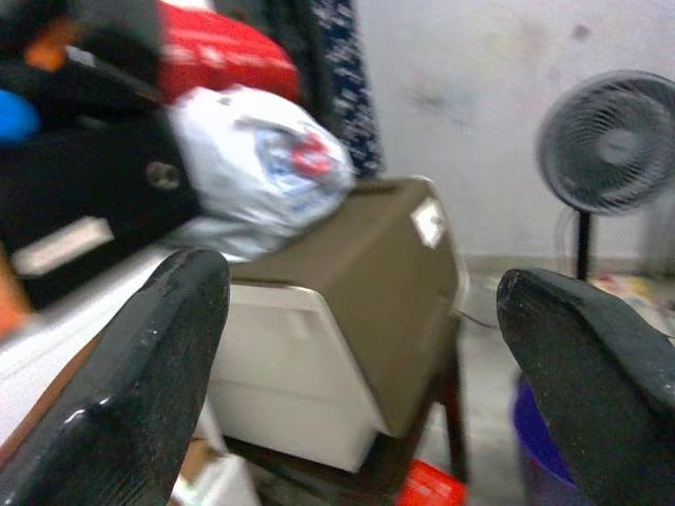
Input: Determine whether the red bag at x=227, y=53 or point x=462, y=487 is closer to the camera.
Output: red bag at x=227, y=53
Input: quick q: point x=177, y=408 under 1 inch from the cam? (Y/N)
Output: N
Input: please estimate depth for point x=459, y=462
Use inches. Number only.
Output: 36.5
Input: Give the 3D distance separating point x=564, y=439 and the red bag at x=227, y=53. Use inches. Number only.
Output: 26.0
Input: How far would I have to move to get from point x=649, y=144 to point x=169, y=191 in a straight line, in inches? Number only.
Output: 32.2
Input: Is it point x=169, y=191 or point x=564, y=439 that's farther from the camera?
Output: point x=169, y=191
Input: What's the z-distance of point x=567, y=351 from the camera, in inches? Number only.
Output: 3.0
